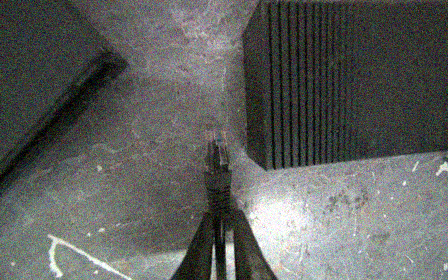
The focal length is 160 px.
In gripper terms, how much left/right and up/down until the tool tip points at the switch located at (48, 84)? Left: 6.6 centimeters and up: 7.6 centimeters
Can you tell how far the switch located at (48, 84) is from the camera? 6.0 centimeters
